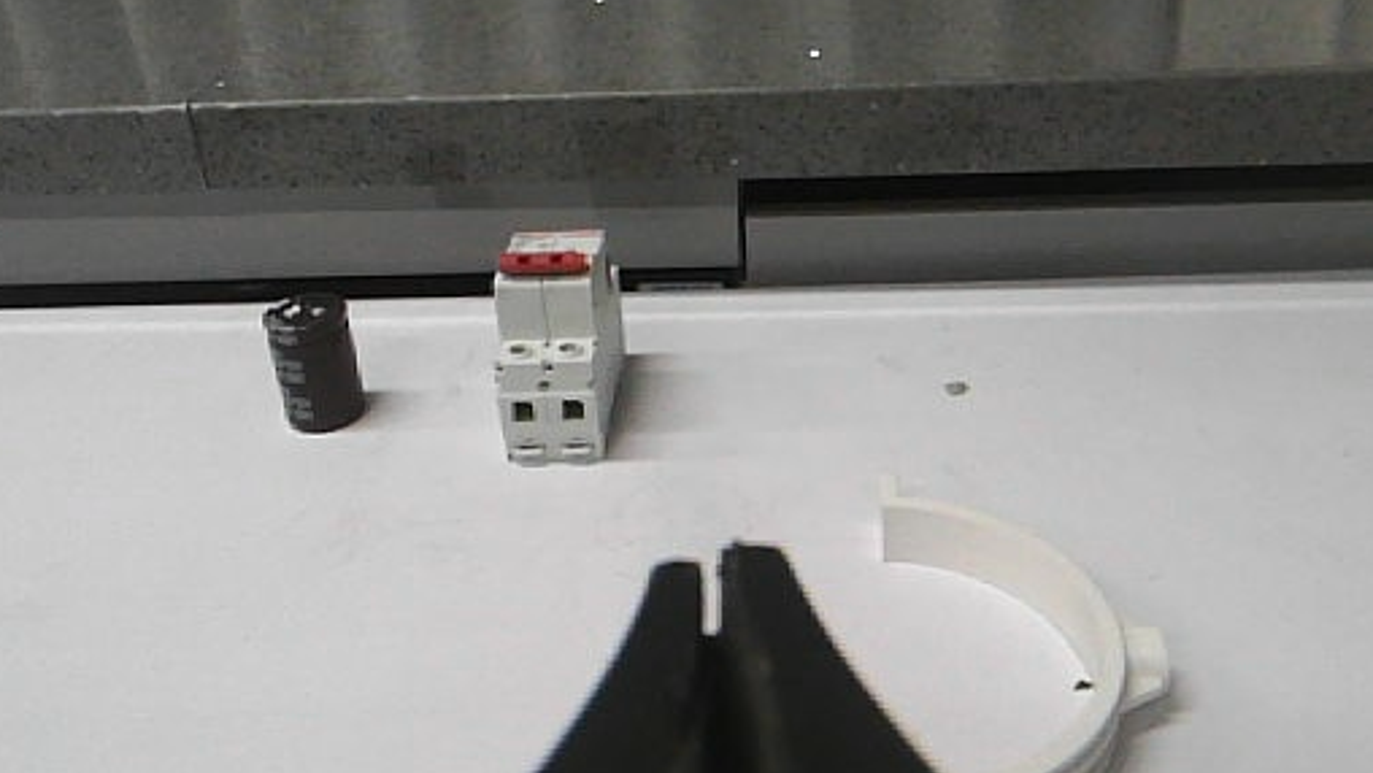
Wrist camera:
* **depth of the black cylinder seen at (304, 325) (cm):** 48.7
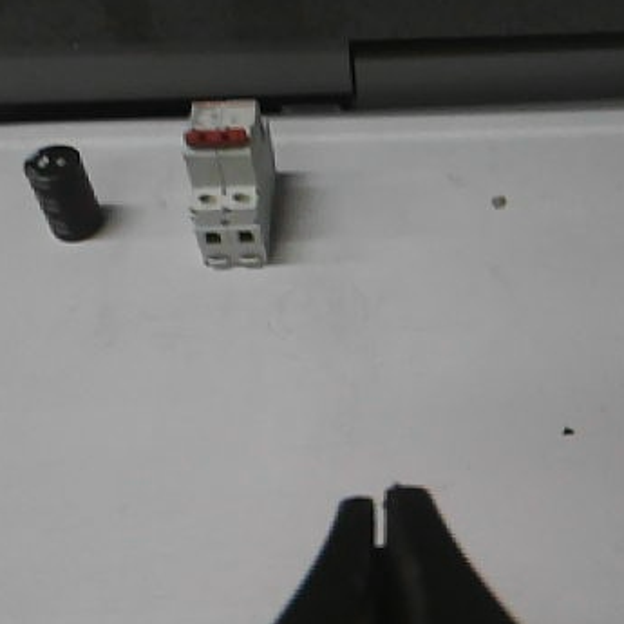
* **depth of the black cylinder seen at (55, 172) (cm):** 47.4
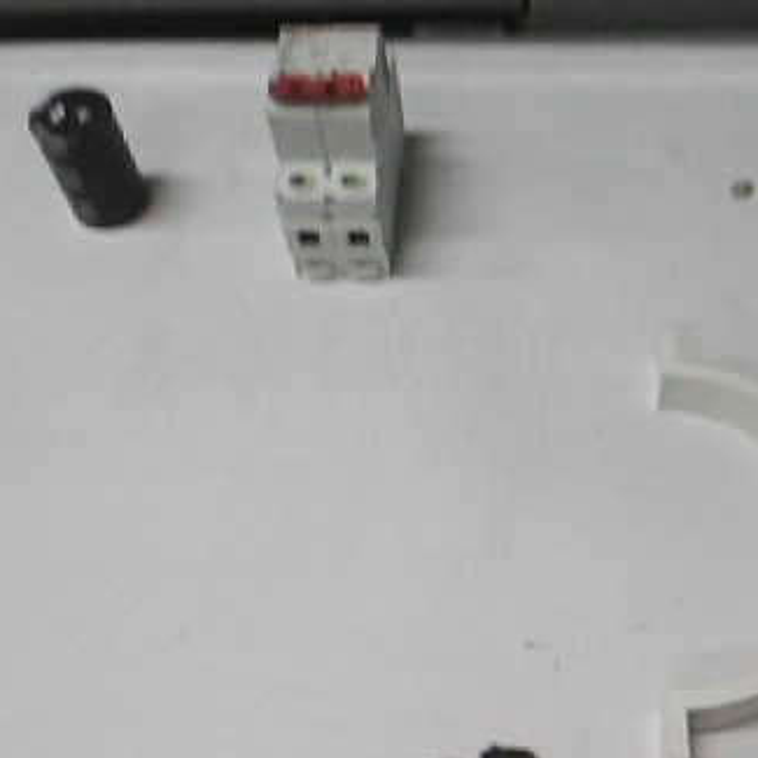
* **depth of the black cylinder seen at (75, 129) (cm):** 40.3
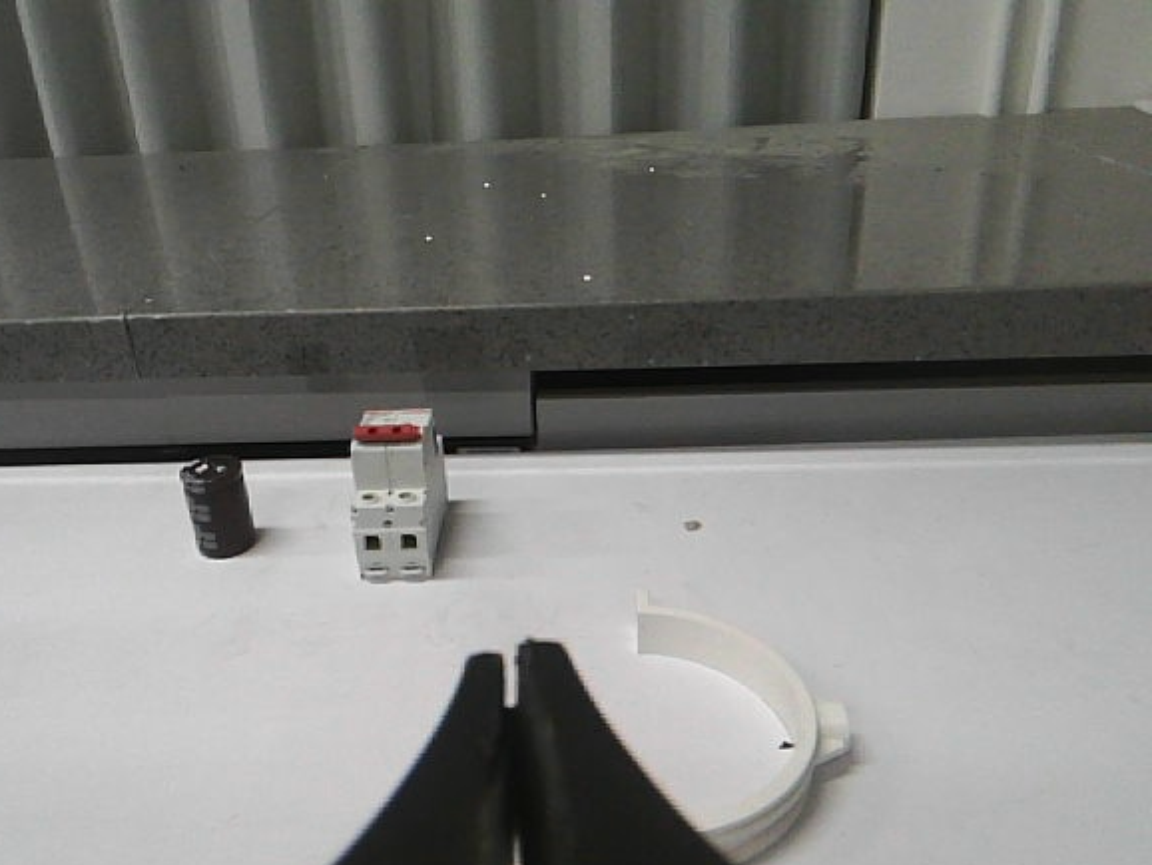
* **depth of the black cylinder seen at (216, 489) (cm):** 48.8
